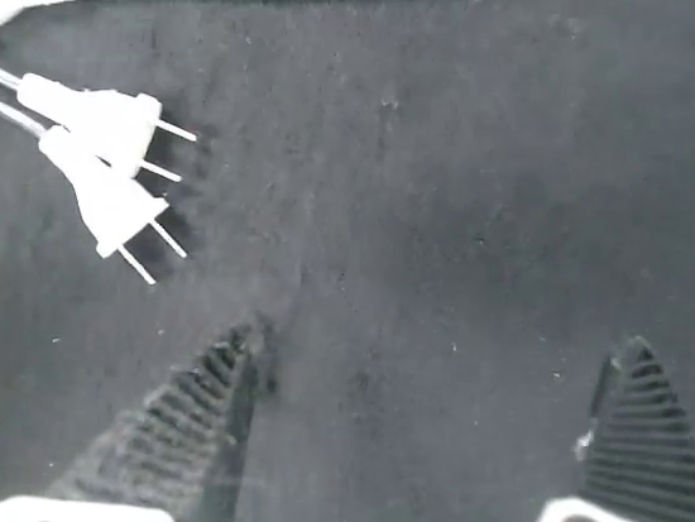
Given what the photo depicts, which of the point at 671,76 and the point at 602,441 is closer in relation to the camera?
the point at 602,441

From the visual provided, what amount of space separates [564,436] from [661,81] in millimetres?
110

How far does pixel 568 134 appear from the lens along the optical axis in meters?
0.172

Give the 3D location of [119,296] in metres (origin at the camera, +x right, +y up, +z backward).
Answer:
(-0.072, -0.011, -0.179)

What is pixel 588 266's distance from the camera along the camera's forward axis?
0.177 meters

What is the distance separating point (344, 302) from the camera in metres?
0.179

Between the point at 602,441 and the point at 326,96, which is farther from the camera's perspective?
the point at 326,96

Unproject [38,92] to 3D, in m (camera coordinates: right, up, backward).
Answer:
(-0.088, 0.048, -0.160)

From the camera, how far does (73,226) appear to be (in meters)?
0.175

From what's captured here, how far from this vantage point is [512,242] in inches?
6.95

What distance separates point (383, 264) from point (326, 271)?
0.70 inches

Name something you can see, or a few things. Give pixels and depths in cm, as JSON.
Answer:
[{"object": "plain black table", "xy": [453, 113], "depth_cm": 17.1}]

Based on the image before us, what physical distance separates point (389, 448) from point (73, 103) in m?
0.142

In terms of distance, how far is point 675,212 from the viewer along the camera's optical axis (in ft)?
0.575

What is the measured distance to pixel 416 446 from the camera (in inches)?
7.32

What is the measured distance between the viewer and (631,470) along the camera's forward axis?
0.289ft

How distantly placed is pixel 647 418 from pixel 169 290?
0.134m

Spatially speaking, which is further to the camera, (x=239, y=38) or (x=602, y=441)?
(x=239, y=38)
